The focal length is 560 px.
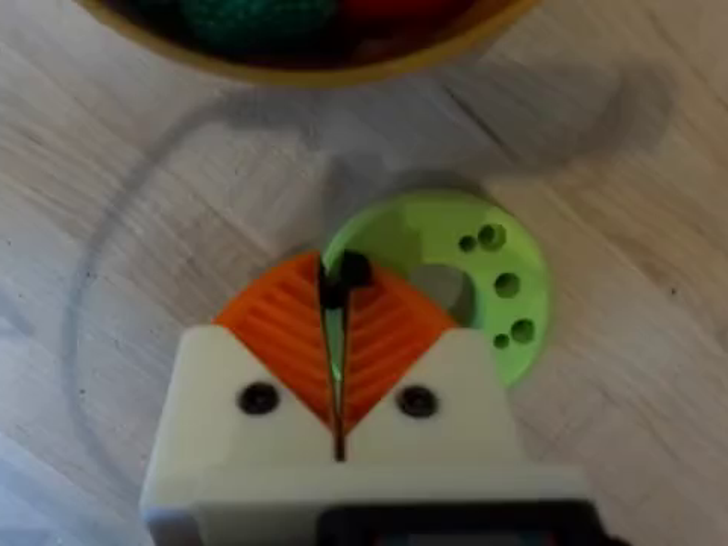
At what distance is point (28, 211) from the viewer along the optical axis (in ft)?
0.684

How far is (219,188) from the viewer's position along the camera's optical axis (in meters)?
0.212

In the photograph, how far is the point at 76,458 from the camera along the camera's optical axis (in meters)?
0.230

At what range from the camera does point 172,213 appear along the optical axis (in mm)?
212

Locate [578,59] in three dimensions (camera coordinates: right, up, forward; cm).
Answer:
(8.0, 8.0, 21.3)

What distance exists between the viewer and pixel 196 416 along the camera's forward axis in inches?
5.50

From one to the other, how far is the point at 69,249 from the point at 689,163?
0.245 m

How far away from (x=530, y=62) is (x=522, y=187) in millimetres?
46

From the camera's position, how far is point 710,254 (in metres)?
0.230

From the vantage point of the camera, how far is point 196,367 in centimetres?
15.7

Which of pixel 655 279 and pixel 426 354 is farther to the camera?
pixel 655 279

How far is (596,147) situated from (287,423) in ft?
0.527

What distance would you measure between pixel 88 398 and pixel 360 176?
14.4 cm

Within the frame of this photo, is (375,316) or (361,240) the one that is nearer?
(375,316)

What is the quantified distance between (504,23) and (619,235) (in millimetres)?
135

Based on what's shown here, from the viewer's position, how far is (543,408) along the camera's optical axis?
0.238 meters

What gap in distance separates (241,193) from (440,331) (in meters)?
0.094

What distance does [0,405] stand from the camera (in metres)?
0.223

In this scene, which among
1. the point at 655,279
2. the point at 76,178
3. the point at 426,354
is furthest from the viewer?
the point at 655,279

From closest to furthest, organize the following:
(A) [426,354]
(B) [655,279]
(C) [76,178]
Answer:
(A) [426,354] → (C) [76,178] → (B) [655,279]

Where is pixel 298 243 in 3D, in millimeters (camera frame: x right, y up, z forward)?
(-26, 12, 218)

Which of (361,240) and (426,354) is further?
(361,240)

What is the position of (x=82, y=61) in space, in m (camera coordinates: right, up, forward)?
(-0.105, 0.079, 0.199)
